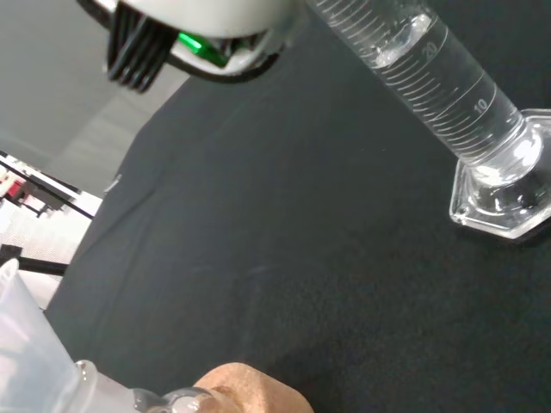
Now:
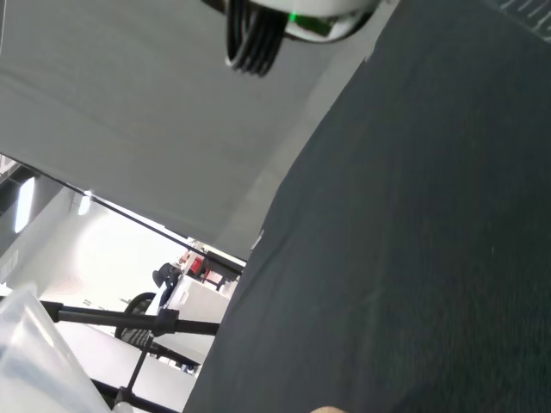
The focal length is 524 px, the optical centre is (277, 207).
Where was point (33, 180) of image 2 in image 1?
out of view
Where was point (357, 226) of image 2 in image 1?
[239, 200]
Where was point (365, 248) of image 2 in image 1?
[248, 223]
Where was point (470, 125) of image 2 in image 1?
[350, 139]
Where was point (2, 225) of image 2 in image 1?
out of view
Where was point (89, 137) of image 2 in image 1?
out of view
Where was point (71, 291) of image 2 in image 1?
out of view
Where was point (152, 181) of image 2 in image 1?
out of view
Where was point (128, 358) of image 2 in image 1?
out of view
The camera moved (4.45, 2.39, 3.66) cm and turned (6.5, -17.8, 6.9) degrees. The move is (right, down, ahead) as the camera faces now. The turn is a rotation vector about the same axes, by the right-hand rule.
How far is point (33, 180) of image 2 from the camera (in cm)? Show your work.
Same point in image 1: out of view, so can't triangulate
Depth by eye: about 525.7 cm
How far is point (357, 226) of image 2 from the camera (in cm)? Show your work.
Same point in image 1: (239, 200)
Lens distortion: small
With the camera's turn undone = (239, 200) rotated by (-6.5, 17.8, -6.9) degrees = (407, 255)
Shift in x = 407 - 357 = 50 px
Pixels from centre = 407 - 277 = 130 px
Depth = (focal length * move right - pixels from centre * move ahead) / shift = (524 * 4.45 - 130 * 3.66) / 50 = (2331.8 - 475.8) / 50 = 1856 / 50 = 37.1 cm
